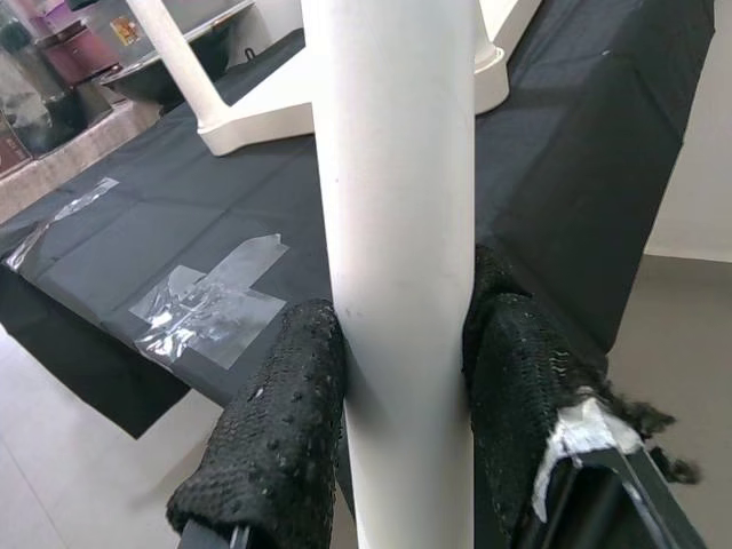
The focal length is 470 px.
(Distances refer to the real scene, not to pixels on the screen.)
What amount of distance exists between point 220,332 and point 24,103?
1.157 meters

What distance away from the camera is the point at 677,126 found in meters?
0.446

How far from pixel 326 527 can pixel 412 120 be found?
0.193ft

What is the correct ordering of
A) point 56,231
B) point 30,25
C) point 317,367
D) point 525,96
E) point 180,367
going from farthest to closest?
1. point 30,25
2. point 56,231
3. point 525,96
4. point 180,367
5. point 317,367

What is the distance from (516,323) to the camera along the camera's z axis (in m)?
0.071

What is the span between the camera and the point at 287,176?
465 millimetres

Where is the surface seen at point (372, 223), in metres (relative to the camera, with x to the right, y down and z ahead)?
(0.000, -0.008, 0.074)

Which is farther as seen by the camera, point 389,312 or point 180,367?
point 180,367

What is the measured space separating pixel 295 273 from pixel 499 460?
0.265 m

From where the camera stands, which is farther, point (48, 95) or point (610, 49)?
point (48, 95)

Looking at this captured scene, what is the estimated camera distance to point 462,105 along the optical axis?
0.072 meters

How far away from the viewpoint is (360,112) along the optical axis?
0.069 metres

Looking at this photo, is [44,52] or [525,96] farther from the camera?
[44,52]

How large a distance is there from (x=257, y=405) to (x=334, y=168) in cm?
3.8

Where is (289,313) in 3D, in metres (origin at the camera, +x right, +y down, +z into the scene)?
(-0.015, 0.007, 0.083)

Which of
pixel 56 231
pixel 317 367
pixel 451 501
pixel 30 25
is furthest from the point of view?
pixel 30 25

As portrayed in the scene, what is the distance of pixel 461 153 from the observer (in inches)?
2.89

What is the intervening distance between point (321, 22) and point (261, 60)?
0.948 m

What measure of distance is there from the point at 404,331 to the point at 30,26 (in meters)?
1.490

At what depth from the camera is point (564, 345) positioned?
0.221 ft

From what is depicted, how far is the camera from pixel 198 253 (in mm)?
408

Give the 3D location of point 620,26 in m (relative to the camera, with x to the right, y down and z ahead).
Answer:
(0.233, -0.230, 0.430)

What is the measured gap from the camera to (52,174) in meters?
1.133
